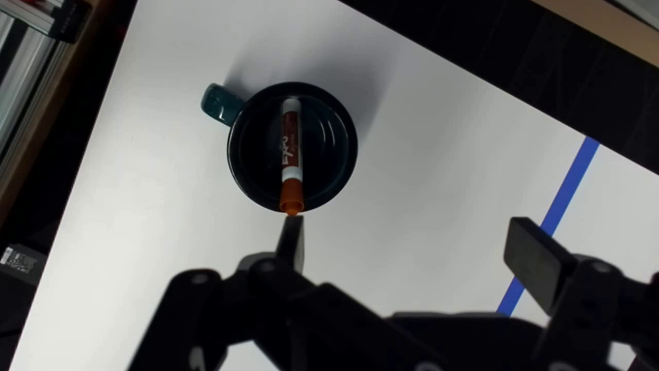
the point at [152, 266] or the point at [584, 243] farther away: The point at [584, 243].
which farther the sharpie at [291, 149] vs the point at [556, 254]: The sharpie at [291, 149].
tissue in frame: No.
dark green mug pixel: [346, 147]
